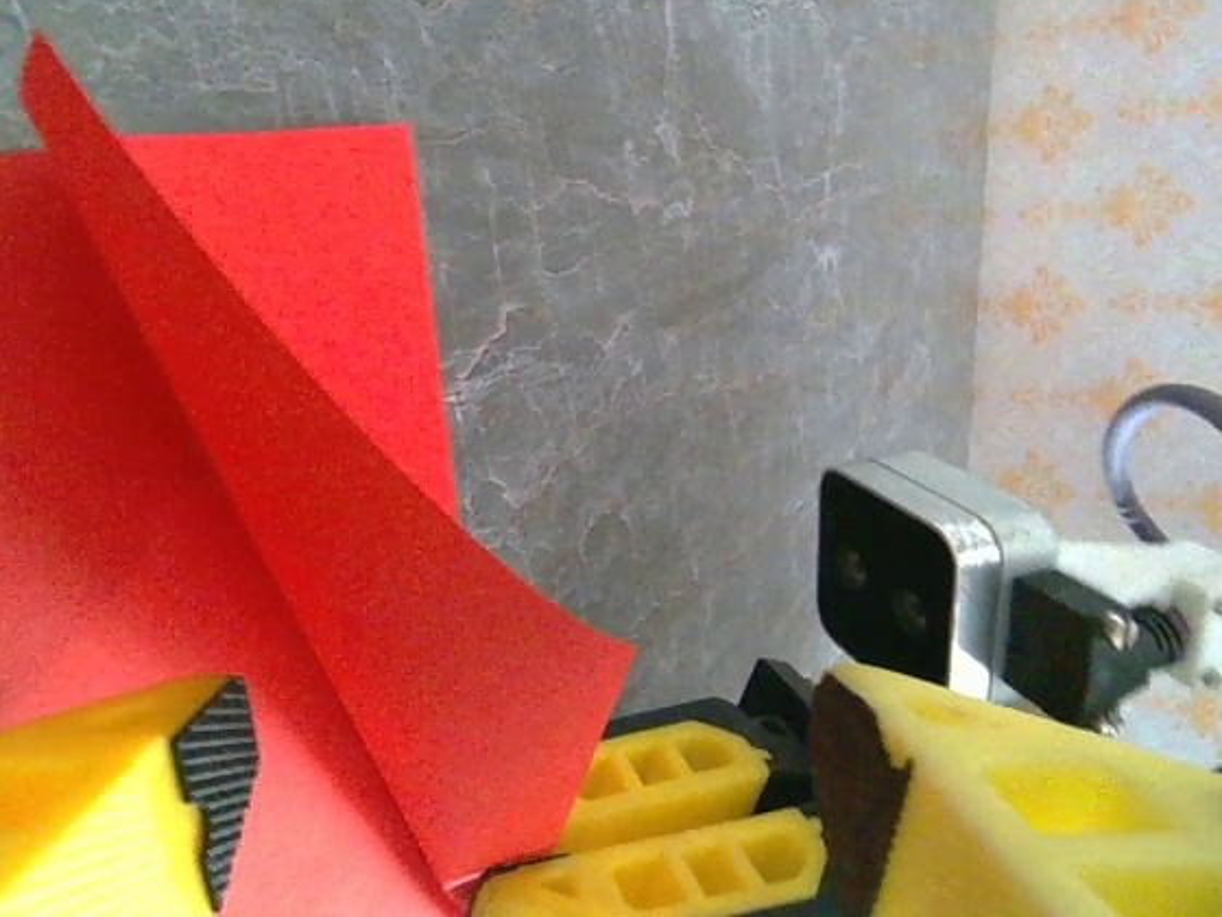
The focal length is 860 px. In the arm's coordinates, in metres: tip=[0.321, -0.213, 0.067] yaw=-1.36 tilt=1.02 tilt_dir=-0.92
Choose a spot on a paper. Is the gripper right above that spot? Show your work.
Paper: at (156, 483)
Going straight down, the gripper lands at: (237, 626)
Offset right in the picture ~ -0.010 m
Offset up in the picture ~ 0.023 m
Picture right, in the arm's axes = (cos(yaw), sin(yaw)) = (cos(-1.36), sin(-1.36)) = (0.209, -0.978)
Picture up, in the arm's axes = (-sin(yaw), cos(yaw)) = (0.978, 0.209)
Move = offset right * picture right + offset up * picture up = -0.010 * (0.209, -0.978) + 0.023 * (0.978, 0.209) = (0.020, 0.015) m
New position = tip + move = (0.321, -0.213) + (0.020, 0.015) = (0.341, -0.198) m
Distance to move = sqrt(0.020**2 + 0.015**2) = 0.025 m
Lined up (within 0.02 m)? 0.025 >= 0.02, so no
